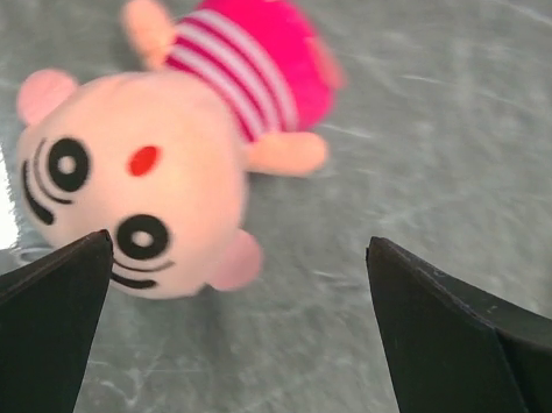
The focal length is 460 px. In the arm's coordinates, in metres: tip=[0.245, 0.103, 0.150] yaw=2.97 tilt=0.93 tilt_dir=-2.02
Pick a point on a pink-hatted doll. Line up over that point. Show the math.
Pink-hatted doll: at (143, 156)
Going straight down, the gripper lands at: (203, 232)
Gap right in the image ≈ -0.026 m
Gap up in the image ≈ 0.031 m
Image right, in the arm's axes = (cos(yaw), sin(yaw)) = (cos(2.97), sin(2.97)) = (-0.985, 0.171)
Image up, in the arm's axes = (-sin(yaw), cos(yaw)) = (-0.171, -0.985)
Move = gap right · image right + gap up · image up = -0.026 · (-0.985, 0.171) + 0.031 · (-0.171, -0.985) = (0.020, -0.035) m
New position = tip + move = (0.245, 0.103) + (0.020, -0.035) = (0.265, 0.068) m
Length of the move = √(0.020² + (-0.035)²) = 0.040 m
Lined up to begin with (within 0.02 m)? 0.040 ≥ 0.02, so no
